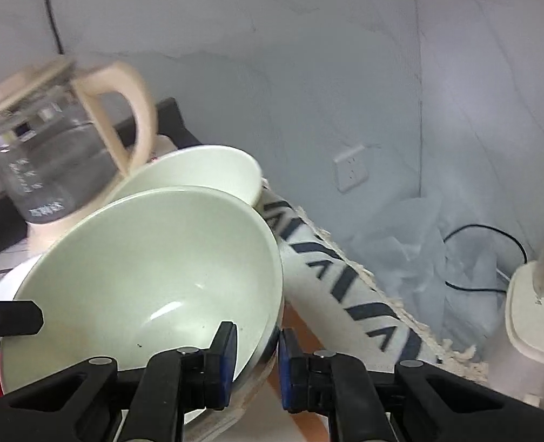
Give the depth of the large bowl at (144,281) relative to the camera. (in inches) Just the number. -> 8.5
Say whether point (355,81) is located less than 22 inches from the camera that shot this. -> No.
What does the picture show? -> A pale bowl-like container is close to the camera by black gripper parts, with another pale rim, a grey patterned vessel with a beige handle, a striped cloth and a clear plastic bag behind it.
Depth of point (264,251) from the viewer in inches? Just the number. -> 6.5
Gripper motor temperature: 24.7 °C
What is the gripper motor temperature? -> 24.7 °C
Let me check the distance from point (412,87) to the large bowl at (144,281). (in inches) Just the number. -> 32.6
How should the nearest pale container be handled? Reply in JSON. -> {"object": "pale bowl-like container", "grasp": "pinch the rim", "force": "gentle", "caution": "lift slowly and avoid bumping the items behind it"}
